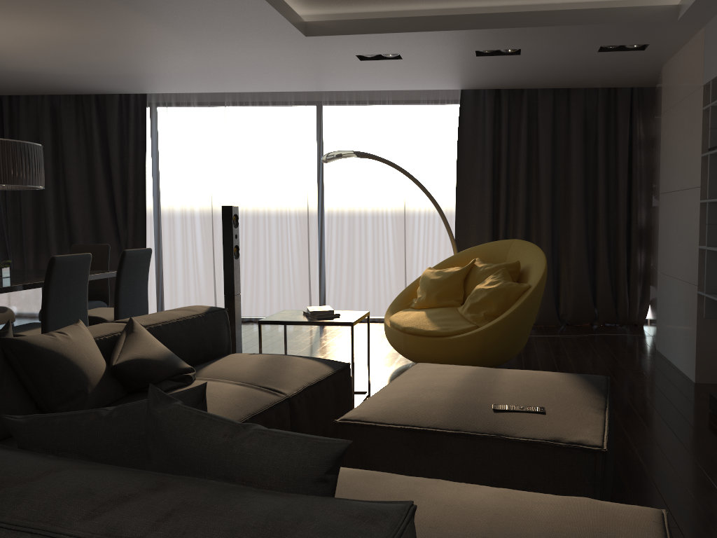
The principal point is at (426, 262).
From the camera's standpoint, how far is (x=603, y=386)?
292 centimetres

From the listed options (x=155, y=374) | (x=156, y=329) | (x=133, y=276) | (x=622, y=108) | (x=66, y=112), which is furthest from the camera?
(x=66, y=112)

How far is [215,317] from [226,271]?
1.71 feet

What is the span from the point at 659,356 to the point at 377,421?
360 cm

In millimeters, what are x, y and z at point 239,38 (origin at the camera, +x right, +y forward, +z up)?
(-1360, 4498, 1640)

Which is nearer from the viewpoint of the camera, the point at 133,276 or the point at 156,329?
the point at 156,329

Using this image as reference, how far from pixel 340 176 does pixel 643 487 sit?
16.5ft

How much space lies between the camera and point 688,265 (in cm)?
458

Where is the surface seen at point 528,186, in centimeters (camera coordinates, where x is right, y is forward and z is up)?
(110, 658, 81)

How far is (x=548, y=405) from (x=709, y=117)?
2.65m

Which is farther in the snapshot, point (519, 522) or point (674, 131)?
point (674, 131)

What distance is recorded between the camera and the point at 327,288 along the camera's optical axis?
702cm

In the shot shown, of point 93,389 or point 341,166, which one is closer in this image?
point 93,389

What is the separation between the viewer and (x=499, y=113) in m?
6.50

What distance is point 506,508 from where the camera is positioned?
164cm

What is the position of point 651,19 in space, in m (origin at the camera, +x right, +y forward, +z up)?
(1.52, 4.16, 1.64)

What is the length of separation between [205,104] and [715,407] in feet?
19.4

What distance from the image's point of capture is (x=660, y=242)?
17.8 feet

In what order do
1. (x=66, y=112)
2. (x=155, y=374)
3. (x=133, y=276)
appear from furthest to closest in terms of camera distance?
(x=66, y=112), (x=133, y=276), (x=155, y=374)

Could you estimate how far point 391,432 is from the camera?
7.84 ft

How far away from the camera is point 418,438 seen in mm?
2355

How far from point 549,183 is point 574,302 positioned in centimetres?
132

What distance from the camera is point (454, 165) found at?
6.90 m
